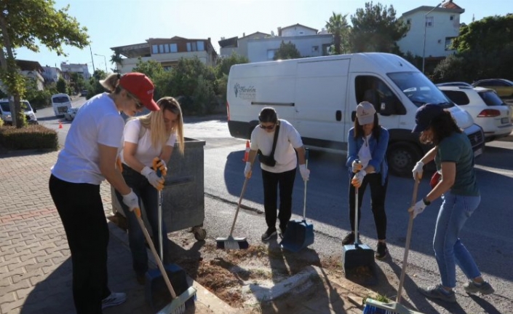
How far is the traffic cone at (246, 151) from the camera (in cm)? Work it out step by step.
Edges: (248, 140), (245, 162)
True size ≈ 28.1 cm
Apparent size = √((248 - 245)² + (162 - 140)²) = 22 px
Focal length ≈ 360 px
Depth = focal length · true size / apparent size = 360 · 28.1 / 22 = 459.8 cm
